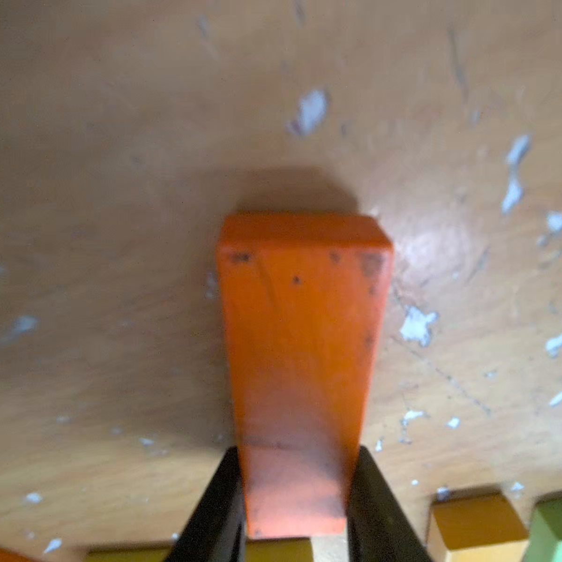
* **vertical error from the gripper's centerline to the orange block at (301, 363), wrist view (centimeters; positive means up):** +4.6
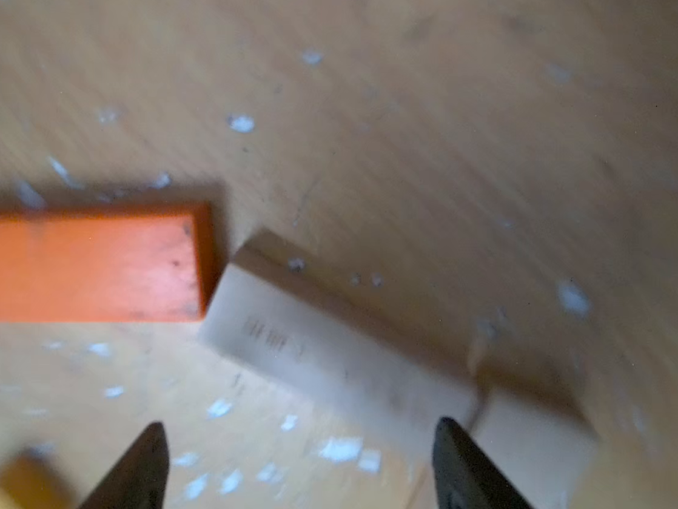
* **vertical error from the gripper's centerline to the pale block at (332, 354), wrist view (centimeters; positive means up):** +0.8
